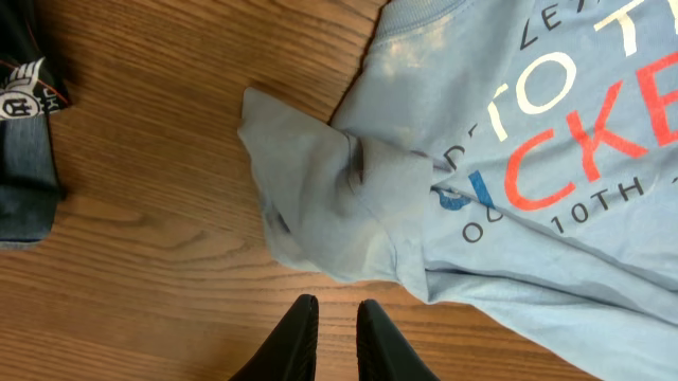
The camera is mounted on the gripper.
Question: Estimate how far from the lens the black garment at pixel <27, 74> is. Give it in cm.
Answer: Roughly 16.5 cm

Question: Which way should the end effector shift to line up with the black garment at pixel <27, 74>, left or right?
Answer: Left

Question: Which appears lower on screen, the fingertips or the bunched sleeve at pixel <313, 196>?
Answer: The fingertips

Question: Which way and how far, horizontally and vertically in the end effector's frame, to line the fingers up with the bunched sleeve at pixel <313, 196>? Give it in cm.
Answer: 1.6 cm to the left / 2.5 cm down

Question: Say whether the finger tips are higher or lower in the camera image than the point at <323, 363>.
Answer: Higher

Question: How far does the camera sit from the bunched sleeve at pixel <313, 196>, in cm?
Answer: Roughly 21.5 cm

